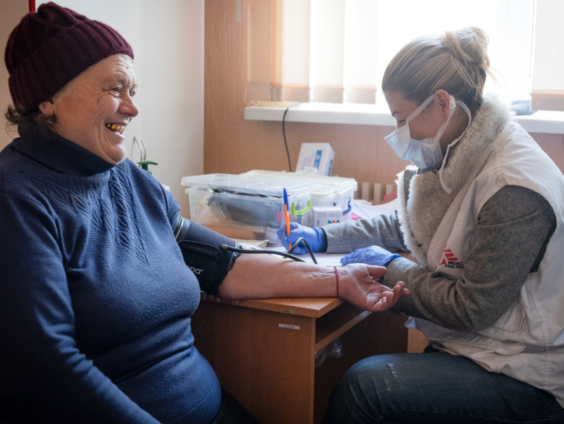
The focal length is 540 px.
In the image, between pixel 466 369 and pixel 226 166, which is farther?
pixel 226 166

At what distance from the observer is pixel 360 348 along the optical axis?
1.86m

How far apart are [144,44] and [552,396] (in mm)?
1890

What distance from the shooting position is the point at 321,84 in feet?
7.78

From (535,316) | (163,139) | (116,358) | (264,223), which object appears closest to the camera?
(116,358)

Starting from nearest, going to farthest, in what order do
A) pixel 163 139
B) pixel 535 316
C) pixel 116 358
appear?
pixel 116 358, pixel 535 316, pixel 163 139

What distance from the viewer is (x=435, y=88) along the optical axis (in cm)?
132

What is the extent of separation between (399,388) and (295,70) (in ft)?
5.26

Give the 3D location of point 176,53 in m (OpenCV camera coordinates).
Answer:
(-0.48, -0.71, 2.44)

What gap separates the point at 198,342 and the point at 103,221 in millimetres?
529

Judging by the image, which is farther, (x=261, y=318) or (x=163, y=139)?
(x=163, y=139)

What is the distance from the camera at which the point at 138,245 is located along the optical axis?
110 cm

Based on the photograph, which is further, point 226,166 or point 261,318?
point 226,166

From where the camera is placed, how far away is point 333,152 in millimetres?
2440

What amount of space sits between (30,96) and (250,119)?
1655mm

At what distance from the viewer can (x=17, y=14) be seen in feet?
5.26

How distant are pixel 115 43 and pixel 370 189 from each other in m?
1.59

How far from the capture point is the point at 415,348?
8.15 feet

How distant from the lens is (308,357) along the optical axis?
4.14 feet

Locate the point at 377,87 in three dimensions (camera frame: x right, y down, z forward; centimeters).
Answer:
(41, -53, 229)

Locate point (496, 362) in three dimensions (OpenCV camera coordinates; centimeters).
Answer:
(48, 34, 121)

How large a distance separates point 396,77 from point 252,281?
2.06 feet

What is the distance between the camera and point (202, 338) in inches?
56.4
